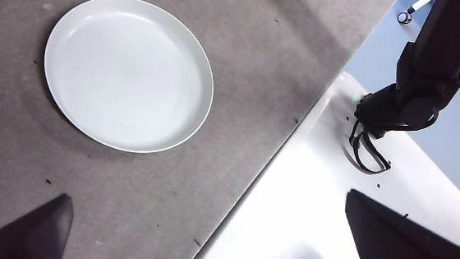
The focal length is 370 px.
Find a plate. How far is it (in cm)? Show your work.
Position in the image: (131, 71)
Opposite edges: (51, 31), (205, 117)
Size in the image = √((205 − 51)² + (117 − 31)²) = 176 px
Physical size ≈ 18.8 cm
Depth = focal length × physical size / size in the image = 370 × 18.8 / 176 = 39.5 cm
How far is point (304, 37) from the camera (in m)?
0.591
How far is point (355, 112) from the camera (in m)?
0.577
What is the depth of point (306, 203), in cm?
47.5
